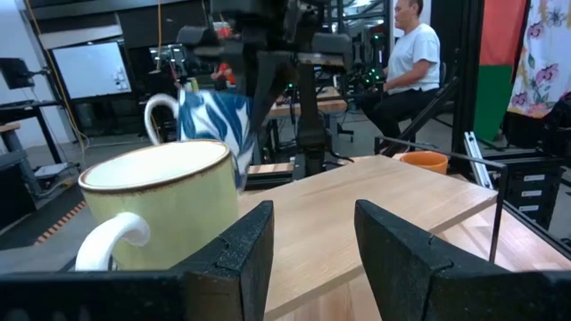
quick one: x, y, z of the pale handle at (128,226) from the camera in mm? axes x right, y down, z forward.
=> (-83, 32, 148)
